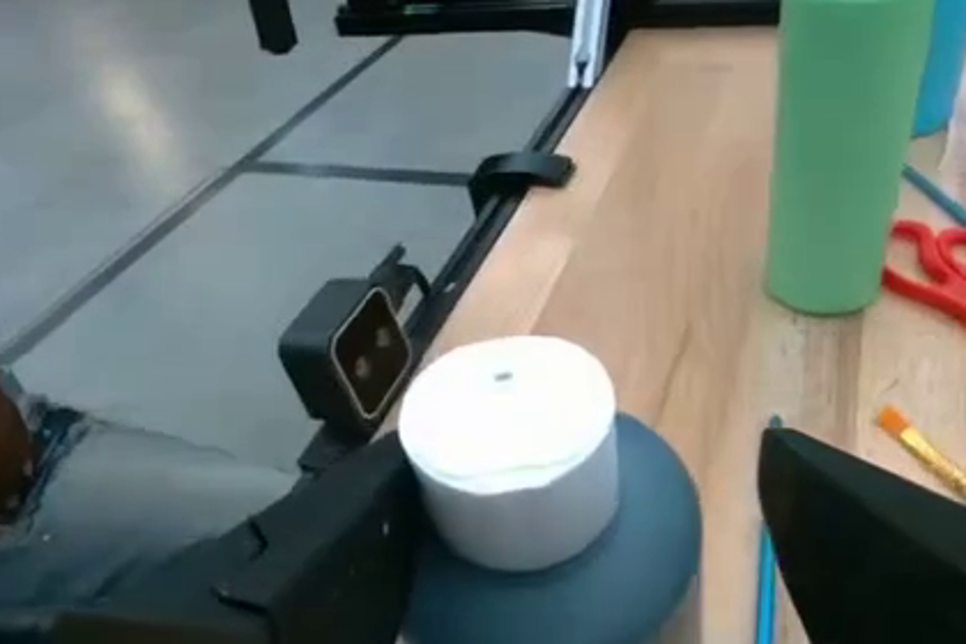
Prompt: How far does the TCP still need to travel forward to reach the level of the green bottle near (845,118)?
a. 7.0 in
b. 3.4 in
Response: a

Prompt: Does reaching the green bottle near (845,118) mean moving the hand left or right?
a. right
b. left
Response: a

